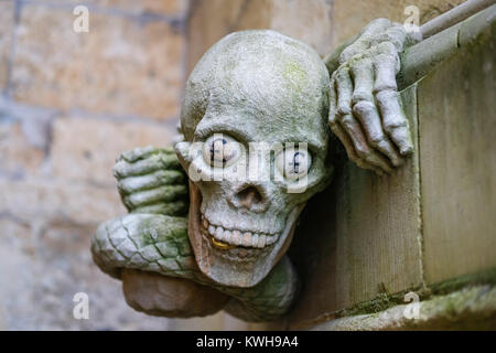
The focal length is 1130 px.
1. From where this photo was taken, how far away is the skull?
The camera is 1.22 m from the skull.
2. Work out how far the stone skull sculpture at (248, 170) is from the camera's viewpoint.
About 1.21 m.
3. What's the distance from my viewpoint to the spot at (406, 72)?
I'd say 1.23 m.
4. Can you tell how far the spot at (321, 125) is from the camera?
Estimated at 1.25 m.
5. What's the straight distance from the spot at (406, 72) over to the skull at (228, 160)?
Close to 0.22 m.
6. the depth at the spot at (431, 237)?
1.15 m from the camera.
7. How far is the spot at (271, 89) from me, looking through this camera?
1.22 m from the camera.
